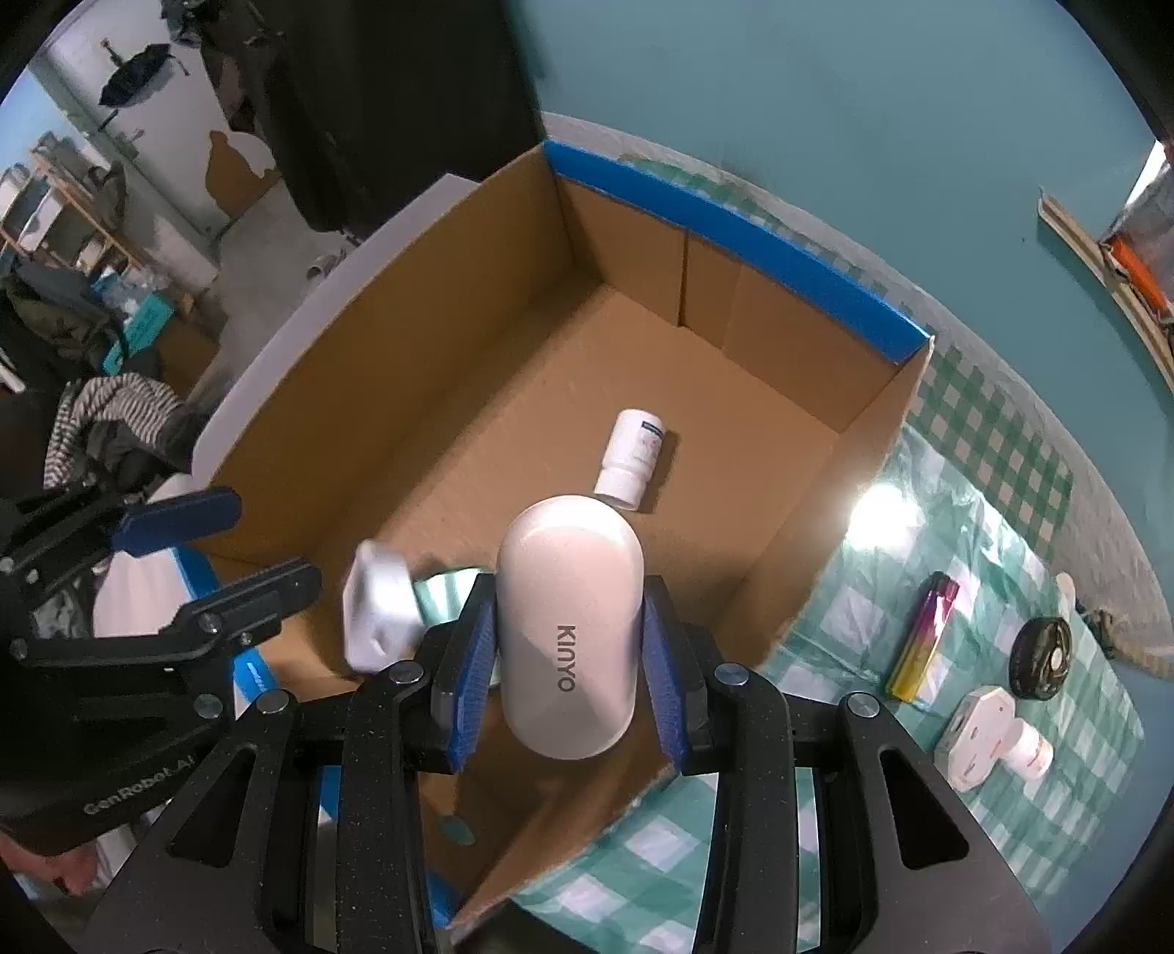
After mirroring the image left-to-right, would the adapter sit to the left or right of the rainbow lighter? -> Right
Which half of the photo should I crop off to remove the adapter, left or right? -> Left
